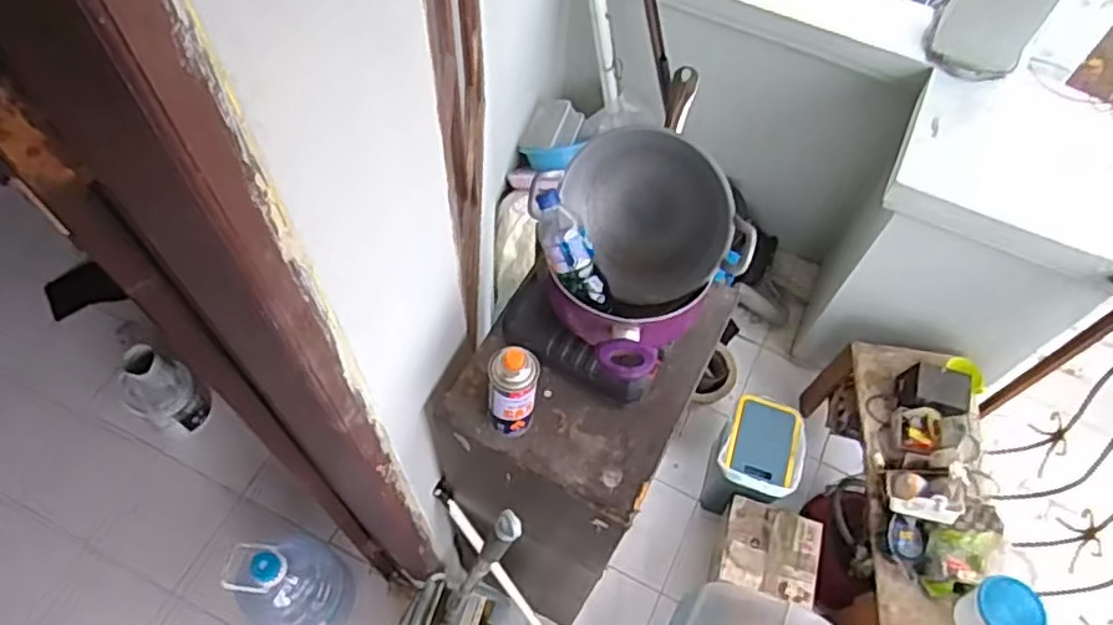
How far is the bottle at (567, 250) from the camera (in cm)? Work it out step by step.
Edge pixels: (548, 190), (605, 311)
Physical size ≈ 18.9 cm
Size in the image = √((605 - 548)² + (311 - 190)²) = 134 px
Focal length ≈ 730 px
Distance = focal length × physical size / size in the image = 730 × 18.9 / 134 = 103.0 cm
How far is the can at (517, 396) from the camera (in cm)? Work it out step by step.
Edge pixels: (514, 345), (514, 436)
Physical size ≈ 12.7 cm
Size in the image = 436 - 345 = 91 px
Distance = focal length × physical size / size in the image = 730 × 12.7 / 91 = 101.9 cm
